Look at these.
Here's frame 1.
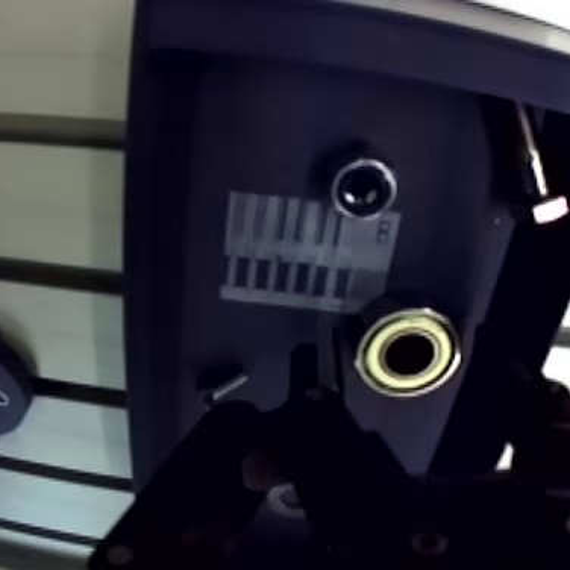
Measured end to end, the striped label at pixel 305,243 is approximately 5.1 cm.
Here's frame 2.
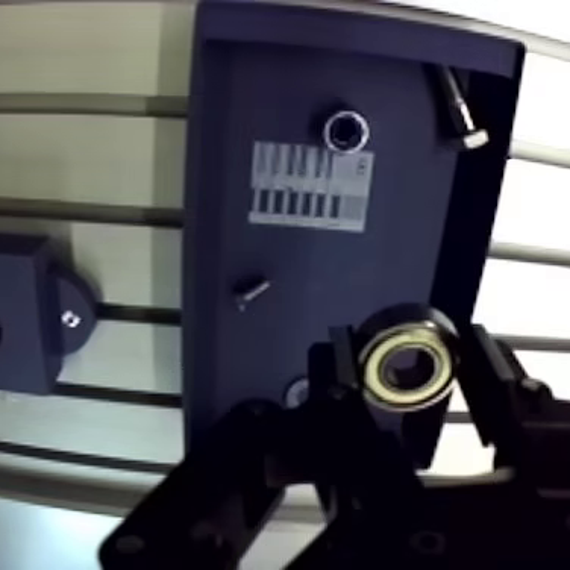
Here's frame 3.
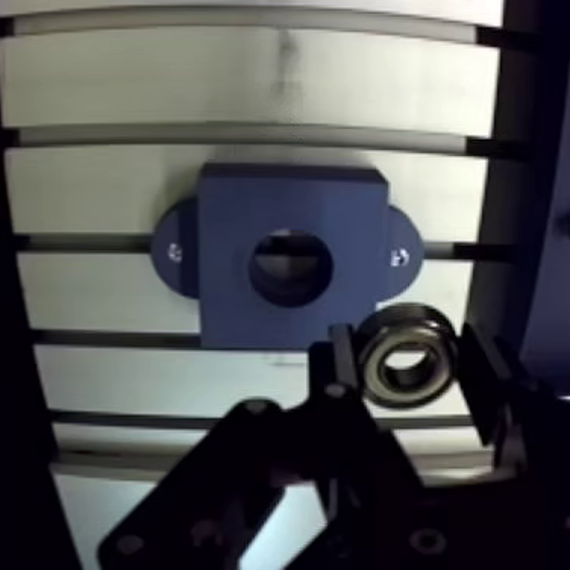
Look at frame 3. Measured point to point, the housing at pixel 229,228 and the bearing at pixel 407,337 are 9.0 cm apart.
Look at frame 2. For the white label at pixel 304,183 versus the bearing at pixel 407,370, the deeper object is the white label.
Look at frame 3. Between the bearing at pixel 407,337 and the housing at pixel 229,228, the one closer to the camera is the bearing.
